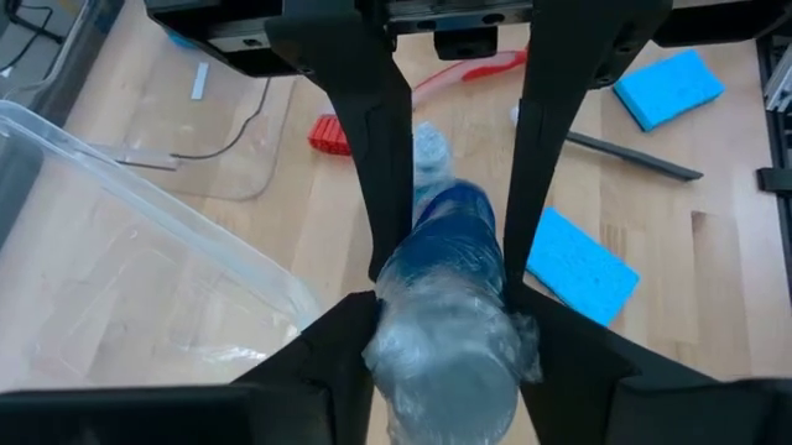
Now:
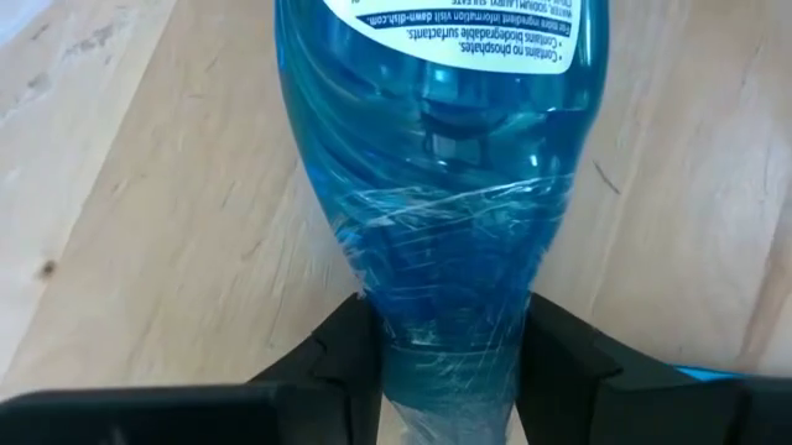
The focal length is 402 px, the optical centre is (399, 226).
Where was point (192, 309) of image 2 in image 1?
out of view
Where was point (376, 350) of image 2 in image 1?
on the gripper
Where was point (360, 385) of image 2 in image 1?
on the gripper
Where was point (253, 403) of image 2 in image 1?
on the gripper
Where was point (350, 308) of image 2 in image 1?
on the gripper
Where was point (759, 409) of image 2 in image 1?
on the gripper
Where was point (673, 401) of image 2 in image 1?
on the gripper
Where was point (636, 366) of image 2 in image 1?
on the gripper
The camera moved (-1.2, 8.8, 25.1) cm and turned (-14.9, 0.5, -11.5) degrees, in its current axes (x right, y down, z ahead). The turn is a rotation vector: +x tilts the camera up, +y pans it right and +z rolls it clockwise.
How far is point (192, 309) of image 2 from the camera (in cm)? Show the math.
Match in image 1: out of view, so can't triangulate
Estimated depth: about 9.8 cm
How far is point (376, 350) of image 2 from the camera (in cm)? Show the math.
Match in image 1: it moves with the camera, so can't triangulate
Estimated depth: about 8.3 cm
